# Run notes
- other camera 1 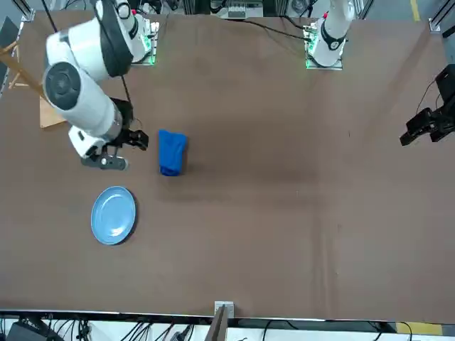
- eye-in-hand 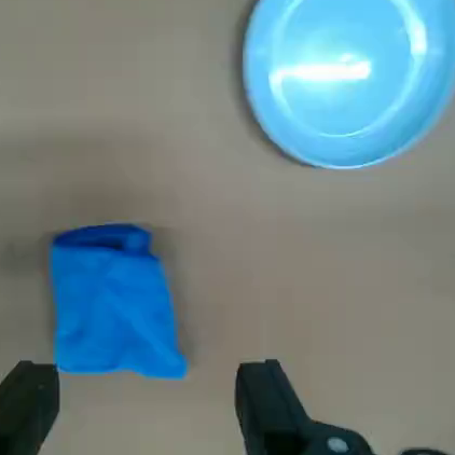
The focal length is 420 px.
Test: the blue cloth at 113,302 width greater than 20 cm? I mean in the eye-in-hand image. no
